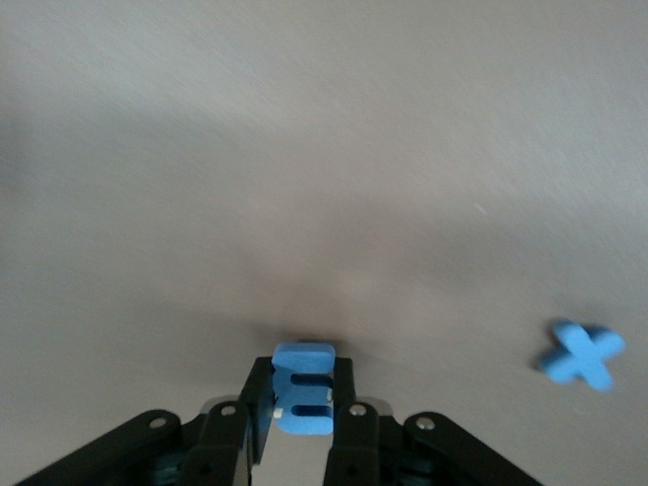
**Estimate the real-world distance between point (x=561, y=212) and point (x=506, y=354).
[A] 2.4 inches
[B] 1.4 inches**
A

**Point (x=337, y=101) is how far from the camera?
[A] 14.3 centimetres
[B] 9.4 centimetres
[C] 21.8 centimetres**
A

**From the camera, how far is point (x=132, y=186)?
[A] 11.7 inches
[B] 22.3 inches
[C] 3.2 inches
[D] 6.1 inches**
D

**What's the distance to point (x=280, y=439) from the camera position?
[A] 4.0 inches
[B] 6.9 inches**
B

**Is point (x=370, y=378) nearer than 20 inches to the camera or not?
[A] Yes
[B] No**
A

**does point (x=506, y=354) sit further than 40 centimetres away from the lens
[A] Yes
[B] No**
B

